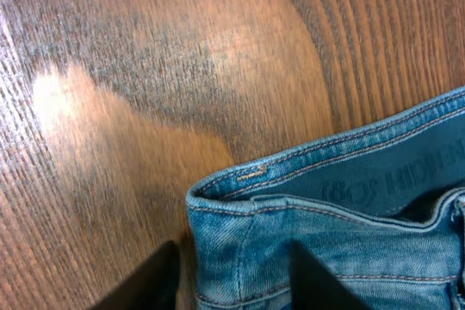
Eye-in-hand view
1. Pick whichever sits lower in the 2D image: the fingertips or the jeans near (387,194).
The fingertips
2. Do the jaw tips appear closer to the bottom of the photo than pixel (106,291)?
No
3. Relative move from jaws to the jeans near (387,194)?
Right: 65 millimeters, up: 6 millimeters, forward: 28 millimeters
